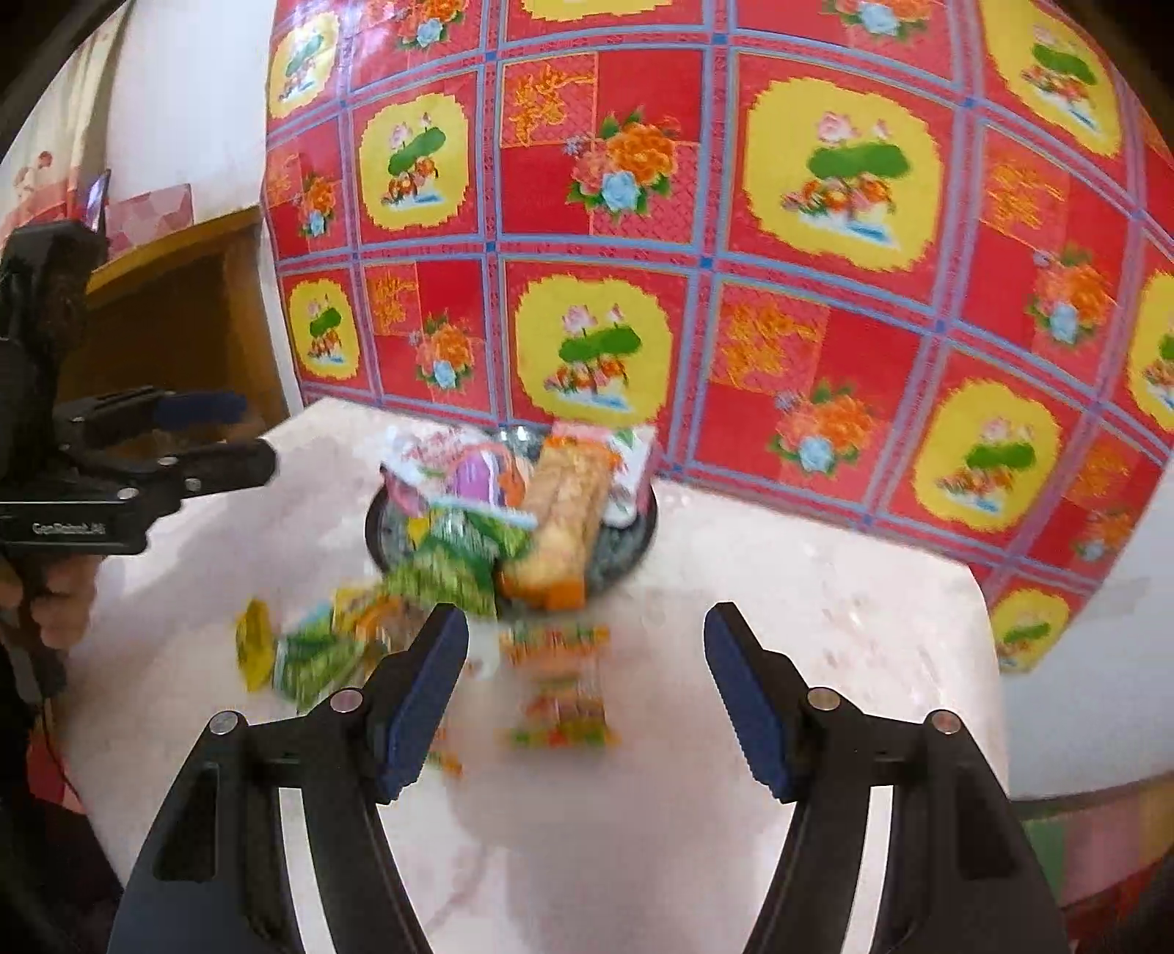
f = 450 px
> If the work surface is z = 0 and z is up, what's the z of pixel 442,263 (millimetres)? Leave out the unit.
138
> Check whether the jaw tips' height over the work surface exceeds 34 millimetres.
Yes.
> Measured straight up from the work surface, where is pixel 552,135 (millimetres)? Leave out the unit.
228
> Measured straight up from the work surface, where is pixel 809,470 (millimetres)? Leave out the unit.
29
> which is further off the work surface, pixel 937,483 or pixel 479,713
pixel 937,483
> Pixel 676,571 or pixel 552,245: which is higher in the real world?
pixel 552,245
